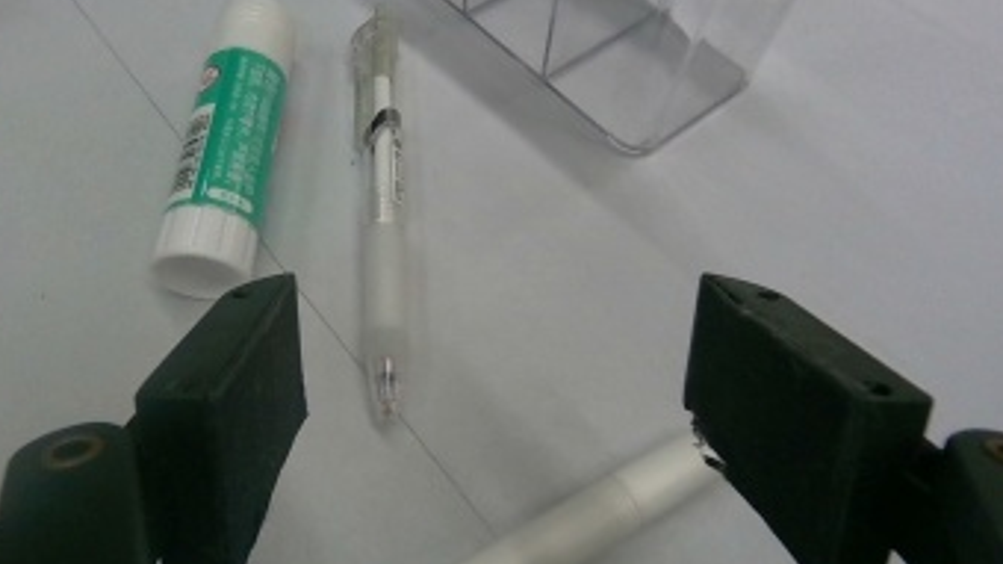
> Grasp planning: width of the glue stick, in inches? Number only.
0.9
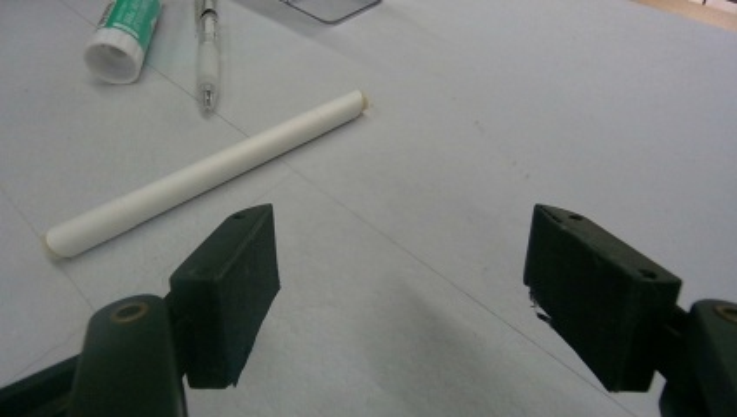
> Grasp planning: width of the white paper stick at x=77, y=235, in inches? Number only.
0.5
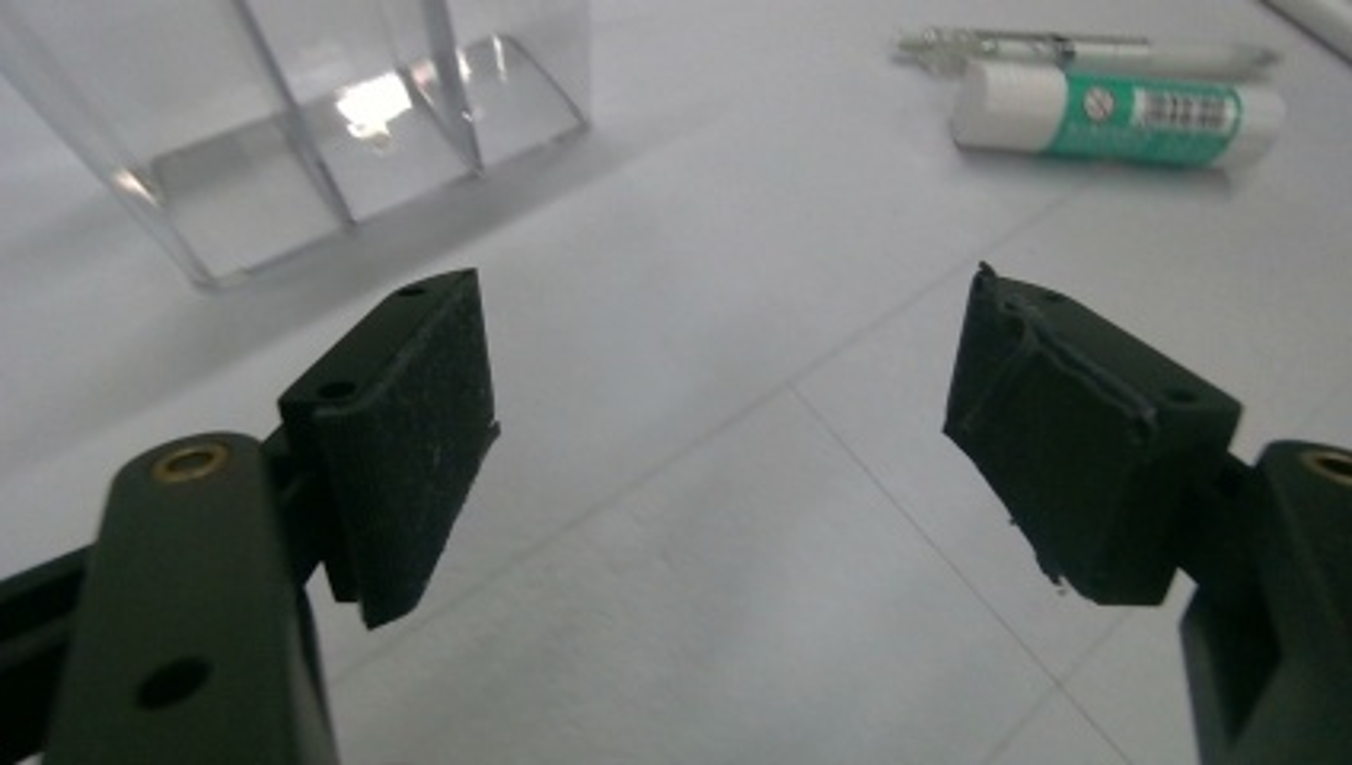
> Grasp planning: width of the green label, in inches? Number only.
0.9
